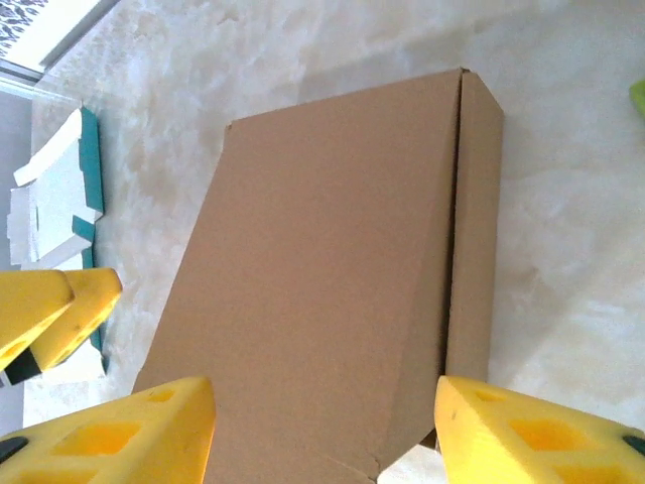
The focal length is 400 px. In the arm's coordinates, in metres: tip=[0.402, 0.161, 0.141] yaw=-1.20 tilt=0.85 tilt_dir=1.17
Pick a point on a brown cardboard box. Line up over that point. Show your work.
Brown cardboard box: pixel (337, 234)
Spot straight below the gripper: (440, 356)
Gap right in the image ≈ -0.036 m
Gap up in the image ≈ 0.047 m
Image right, in the arm's axes = (cos(yaw), sin(yaw)) = (cos(-1.20), sin(-1.20)) = (0.362, -0.932)
Image up, in the arm's axes = (-sin(yaw), cos(yaw)) = (0.932, 0.362)
Move = gap right × image right + gap up × image up = -0.036 × (0.362, -0.932) + 0.047 × (0.932, 0.362) = (0.031, 0.051) m
New position = tip + move = (0.402, 0.161) + (0.031, 0.051) = (0.433, 0.212) m
Distance to move = √(0.031² + 0.051²) = 0.060 m
Lined up to begin with (within 0.02 m)? 0.060 ≥ 0.02, so no
